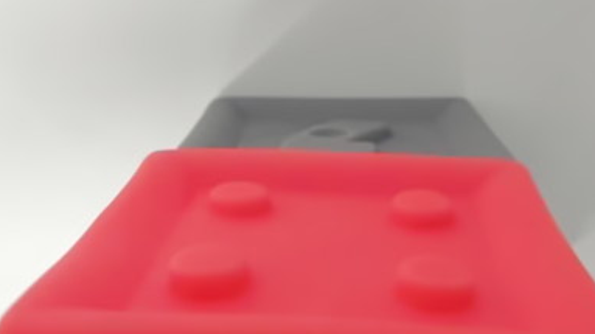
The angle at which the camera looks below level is 73 deg.
